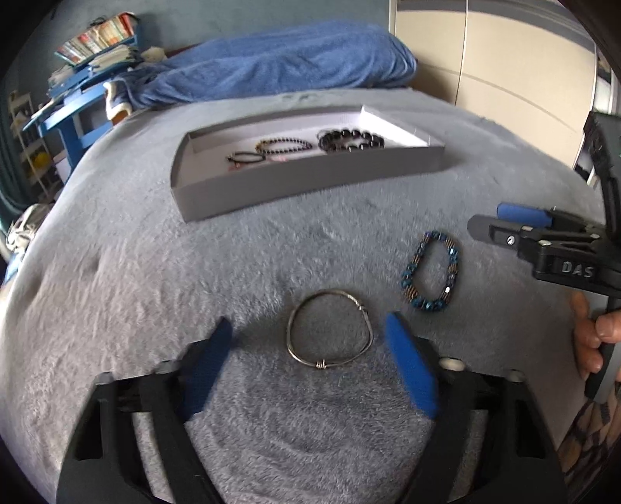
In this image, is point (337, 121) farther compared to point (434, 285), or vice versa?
point (337, 121)

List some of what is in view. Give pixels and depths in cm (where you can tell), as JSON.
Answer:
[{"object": "large dark-beaded bracelet", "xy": [351, 141]}, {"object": "small black cord bracelet", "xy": [244, 158]}, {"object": "grey plush bedspread", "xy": [117, 279], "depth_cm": 14.5}, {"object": "thin silver bangle", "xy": [330, 330]}, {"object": "blue table", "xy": [69, 105]}, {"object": "shallow grey cardboard tray", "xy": [310, 186], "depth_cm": 20.7}]

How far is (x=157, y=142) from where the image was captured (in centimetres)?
37.9

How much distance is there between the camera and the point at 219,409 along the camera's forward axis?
0.090m

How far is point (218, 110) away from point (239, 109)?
7.7cm

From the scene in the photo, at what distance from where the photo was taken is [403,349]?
0.093 metres

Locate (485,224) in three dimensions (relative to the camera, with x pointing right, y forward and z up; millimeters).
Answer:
(121, 132, 22)

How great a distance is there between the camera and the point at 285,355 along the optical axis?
0.369 feet

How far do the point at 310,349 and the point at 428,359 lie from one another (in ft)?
0.197

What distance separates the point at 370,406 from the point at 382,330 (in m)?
0.043

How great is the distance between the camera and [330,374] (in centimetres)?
10.5

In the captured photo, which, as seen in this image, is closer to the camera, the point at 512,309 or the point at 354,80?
the point at 512,309

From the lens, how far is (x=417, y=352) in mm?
81

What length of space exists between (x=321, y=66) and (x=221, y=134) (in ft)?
2.660

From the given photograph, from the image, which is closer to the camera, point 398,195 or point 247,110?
point 398,195

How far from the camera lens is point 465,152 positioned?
12.60 inches

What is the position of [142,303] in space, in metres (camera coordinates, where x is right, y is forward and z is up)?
(-0.114, 0.131, -0.032)

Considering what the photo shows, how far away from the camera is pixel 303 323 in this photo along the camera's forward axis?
12.6 centimetres
